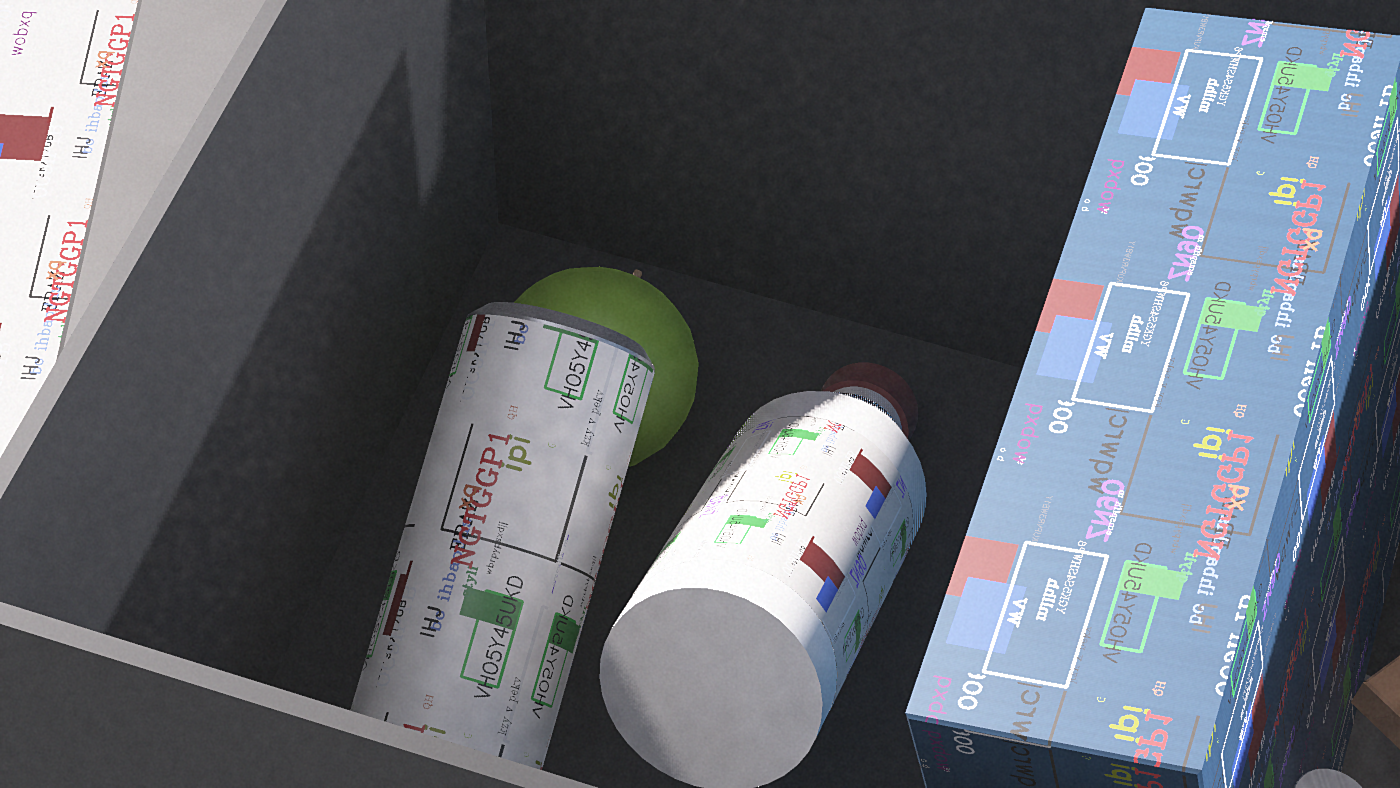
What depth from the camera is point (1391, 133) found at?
2.502ft

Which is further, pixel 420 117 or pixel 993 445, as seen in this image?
pixel 993 445

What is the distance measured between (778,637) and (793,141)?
19.2 cm

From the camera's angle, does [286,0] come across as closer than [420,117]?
Yes

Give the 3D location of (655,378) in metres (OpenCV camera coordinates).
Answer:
(-0.013, -0.004, 0.906)

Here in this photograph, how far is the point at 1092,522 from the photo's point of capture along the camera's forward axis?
69.5 cm

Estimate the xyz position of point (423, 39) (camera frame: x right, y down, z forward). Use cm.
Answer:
(-7.6, -9.7, 87.3)

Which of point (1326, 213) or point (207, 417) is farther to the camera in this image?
point (207, 417)

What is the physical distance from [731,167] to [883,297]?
0.064m

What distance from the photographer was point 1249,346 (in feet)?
2.349

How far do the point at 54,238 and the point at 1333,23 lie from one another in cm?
122.8

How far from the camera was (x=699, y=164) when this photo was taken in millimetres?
944

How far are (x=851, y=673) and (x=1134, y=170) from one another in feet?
0.688

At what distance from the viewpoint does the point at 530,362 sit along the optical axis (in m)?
0.839

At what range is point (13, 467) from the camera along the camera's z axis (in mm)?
680

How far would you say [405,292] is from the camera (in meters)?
0.923

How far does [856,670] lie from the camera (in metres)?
0.906
